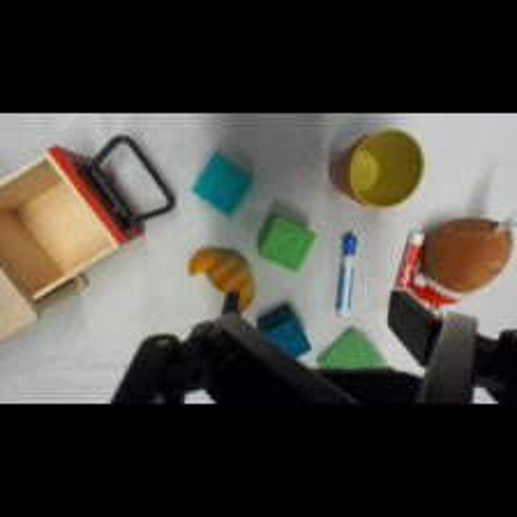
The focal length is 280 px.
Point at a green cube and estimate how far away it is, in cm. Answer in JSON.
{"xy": [285, 243], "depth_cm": 36.4}
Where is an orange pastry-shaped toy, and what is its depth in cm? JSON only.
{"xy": [229, 271], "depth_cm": 38.9}
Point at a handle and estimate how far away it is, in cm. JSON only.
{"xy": [95, 171], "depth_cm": 32.9}
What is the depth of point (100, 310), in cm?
41.5
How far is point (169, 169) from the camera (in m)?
0.376
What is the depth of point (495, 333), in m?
0.472
